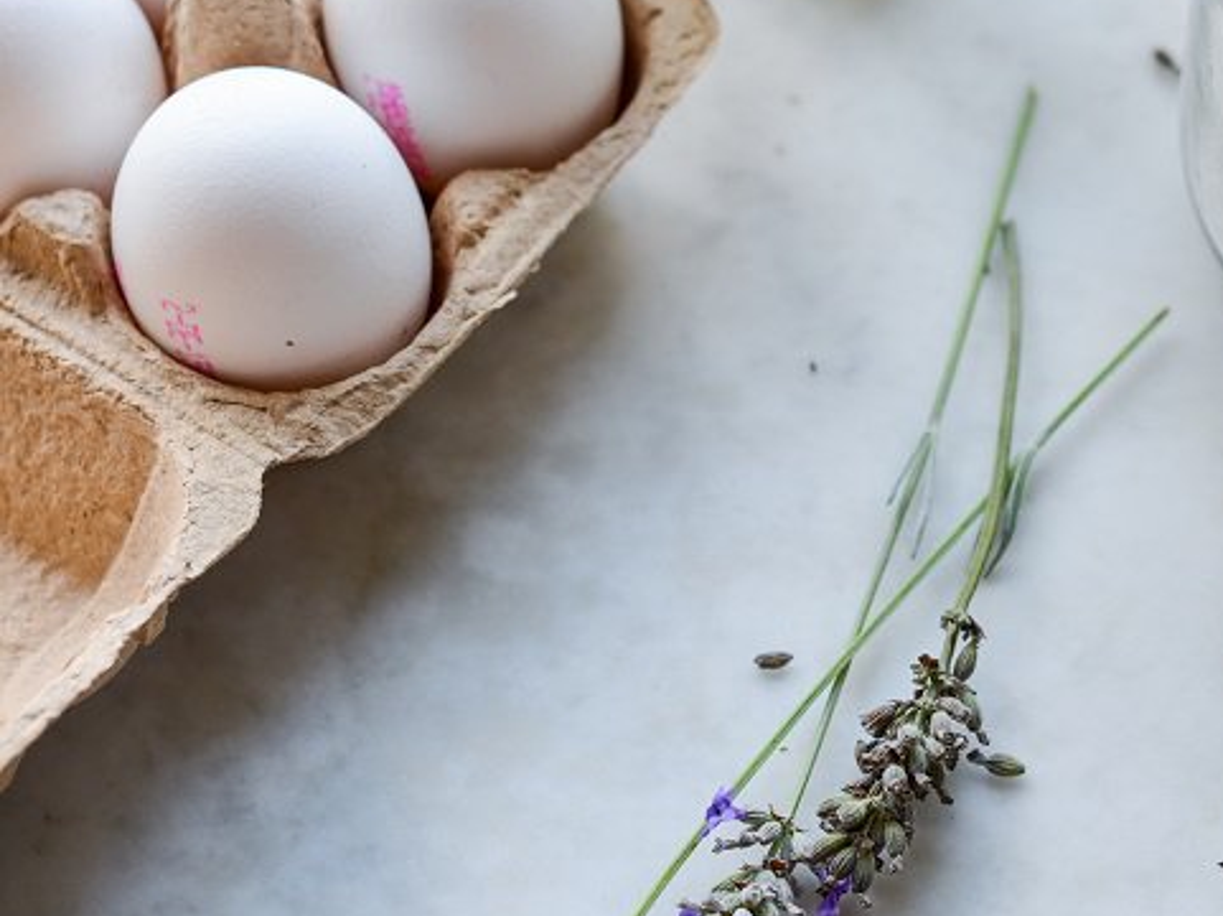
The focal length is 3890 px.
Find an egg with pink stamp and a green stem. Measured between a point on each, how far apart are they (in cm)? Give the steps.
Egg with pink stamp: at (474, 16), depth ≈ 59.8 cm
Green stem: at (929, 428), depth ≈ 62.4 cm
Offset across the image ≈ 9.5 cm
Depth offset = 62.4 - 59.8 = 2.6 cm
Total distance = sqrt(offset across the image^2 + depth offset^2) = sqrt(9.5^2 + 2.6^2) = 9.8 cm
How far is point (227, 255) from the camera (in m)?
0.58
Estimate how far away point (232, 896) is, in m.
0.58
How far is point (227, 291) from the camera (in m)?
0.58
